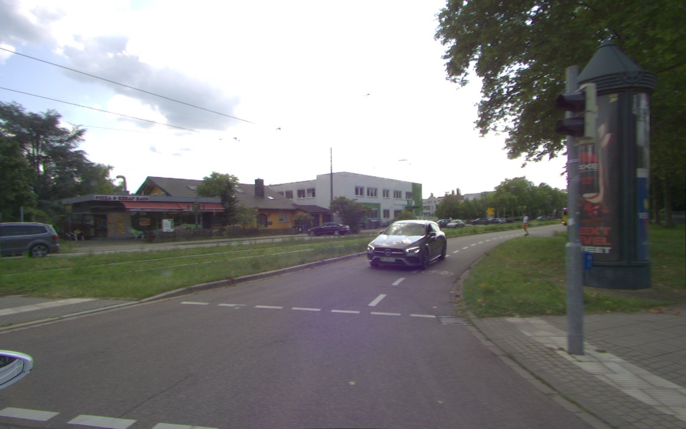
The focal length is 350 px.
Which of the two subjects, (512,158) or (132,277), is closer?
(132,277)

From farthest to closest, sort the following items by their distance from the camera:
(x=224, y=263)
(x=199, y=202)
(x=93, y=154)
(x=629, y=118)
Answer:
(x=93, y=154), (x=199, y=202), (x=224, y=263), (x=629, y=118)

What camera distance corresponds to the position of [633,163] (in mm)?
7243

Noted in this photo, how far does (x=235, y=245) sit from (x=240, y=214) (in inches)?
770

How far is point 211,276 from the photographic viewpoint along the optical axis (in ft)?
27.6

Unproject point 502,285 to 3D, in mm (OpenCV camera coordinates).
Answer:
(3391, 1310, 7469)

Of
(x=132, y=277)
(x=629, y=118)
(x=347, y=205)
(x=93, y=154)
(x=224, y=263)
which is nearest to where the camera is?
(x=629, y=118)

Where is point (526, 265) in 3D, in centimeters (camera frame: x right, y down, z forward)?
(552, 128, 1060)

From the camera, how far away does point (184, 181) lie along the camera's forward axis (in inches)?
1868

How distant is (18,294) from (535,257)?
47.2 ft

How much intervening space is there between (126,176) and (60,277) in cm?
2882

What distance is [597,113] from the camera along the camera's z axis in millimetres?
3768

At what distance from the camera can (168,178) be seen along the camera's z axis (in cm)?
4674

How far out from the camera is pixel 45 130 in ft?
159

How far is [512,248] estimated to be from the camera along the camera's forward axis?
1519 centimetres

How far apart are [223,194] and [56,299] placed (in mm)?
33852

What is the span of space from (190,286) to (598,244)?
28.8ft

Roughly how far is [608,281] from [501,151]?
14.2 meters

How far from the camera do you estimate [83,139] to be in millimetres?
54399

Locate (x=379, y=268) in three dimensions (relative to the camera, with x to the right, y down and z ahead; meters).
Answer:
(1.13, 1.42, 11.01)

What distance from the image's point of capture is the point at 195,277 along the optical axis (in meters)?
9.07

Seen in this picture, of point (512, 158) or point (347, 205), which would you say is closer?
point (512, 158)

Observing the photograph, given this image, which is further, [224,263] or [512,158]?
[512,158]
